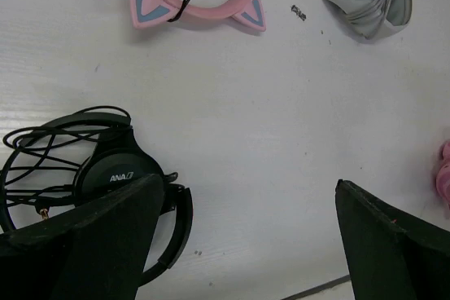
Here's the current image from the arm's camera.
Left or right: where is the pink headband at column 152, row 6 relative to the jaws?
left

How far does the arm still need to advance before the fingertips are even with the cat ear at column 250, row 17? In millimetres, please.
269

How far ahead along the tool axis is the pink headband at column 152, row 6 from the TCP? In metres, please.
0.190

